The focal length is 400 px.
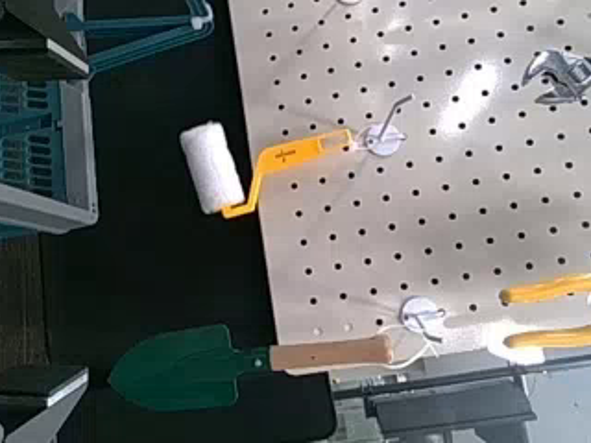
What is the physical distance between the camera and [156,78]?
457 mm

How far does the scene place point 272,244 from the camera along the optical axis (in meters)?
0.399

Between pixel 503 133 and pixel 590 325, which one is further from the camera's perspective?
pixel 503 133

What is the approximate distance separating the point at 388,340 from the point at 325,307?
0.103 meters

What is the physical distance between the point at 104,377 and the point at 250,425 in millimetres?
161

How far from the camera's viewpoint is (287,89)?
424mm

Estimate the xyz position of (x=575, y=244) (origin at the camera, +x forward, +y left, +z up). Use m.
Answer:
(0.373, -0.257, -0.021)

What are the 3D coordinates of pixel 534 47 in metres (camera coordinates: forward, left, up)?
(0.405, -0.238, 0.175)

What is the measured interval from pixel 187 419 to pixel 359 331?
198 millimetres

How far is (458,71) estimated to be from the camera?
1.340ft

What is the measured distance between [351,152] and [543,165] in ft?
0.596

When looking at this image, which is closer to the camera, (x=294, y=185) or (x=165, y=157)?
(x=294, y=185)

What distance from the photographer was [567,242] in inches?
14.72

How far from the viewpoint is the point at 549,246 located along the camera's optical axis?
37.5 centimetres

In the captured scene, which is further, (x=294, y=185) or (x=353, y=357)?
(x=294, y=185)

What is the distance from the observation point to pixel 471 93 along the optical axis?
40.4cm

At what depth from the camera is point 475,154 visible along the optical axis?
39.4cm

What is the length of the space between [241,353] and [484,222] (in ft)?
0.839

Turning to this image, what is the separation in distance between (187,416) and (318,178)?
278mm

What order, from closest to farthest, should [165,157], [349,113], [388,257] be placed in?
[388,257], [349,113], [165,157]

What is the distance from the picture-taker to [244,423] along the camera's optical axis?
1.305ft

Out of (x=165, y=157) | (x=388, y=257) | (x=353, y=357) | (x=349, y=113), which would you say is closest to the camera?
(x=353, y=357)

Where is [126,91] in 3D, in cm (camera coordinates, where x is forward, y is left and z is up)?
(45.7, 19.7, 15.2)
